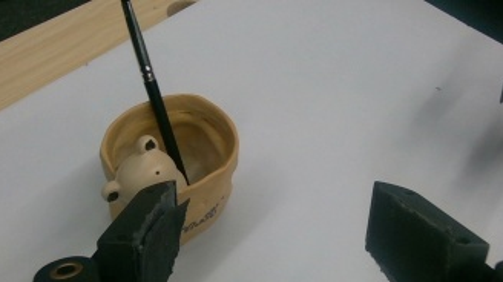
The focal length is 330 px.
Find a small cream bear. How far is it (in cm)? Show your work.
Location: (146, 169)
Edge pixels: (118, 200), (169, 156)
Size in the image = √((169 - 118)² + (200 - 156)²) = 67 px
True size ≈ 3.0 cm
Distance = focal length · true size / size in the image = 330 · 3.0 / 67 = 14.8 cm
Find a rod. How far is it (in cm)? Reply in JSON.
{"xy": [151, 86], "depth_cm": 18.8}
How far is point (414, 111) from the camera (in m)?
0.34
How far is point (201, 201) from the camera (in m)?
0.19
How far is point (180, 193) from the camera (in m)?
0.17
